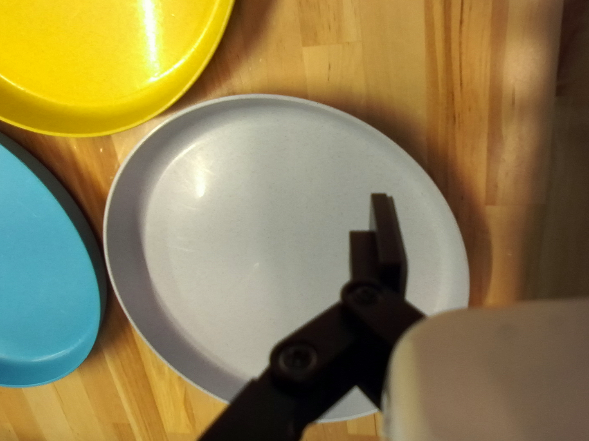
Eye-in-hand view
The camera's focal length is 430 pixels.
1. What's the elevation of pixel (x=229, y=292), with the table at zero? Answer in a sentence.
Pixel (x=229, y=292) is 0.0 inches above the table.
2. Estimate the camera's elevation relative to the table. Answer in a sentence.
The lens's height over the table is 10.4 inches.
